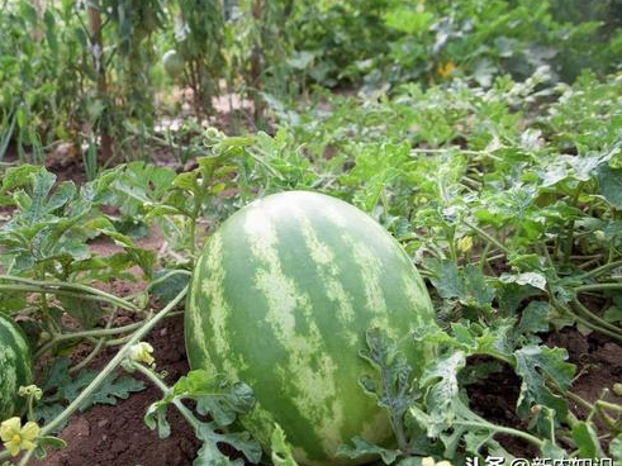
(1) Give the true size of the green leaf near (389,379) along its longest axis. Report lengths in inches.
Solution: approximately 4.3 inches
